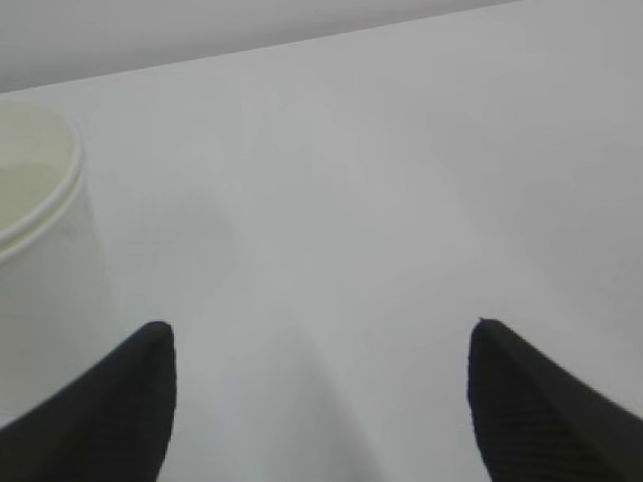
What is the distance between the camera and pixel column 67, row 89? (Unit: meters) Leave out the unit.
0.345
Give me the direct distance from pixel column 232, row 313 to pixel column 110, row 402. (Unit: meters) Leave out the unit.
0.132
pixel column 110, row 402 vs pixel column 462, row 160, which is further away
pixel column 462, row 160
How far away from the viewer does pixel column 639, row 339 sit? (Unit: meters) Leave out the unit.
0.211
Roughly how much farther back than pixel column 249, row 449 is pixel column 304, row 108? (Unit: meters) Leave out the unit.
0.156
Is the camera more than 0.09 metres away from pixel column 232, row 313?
yes
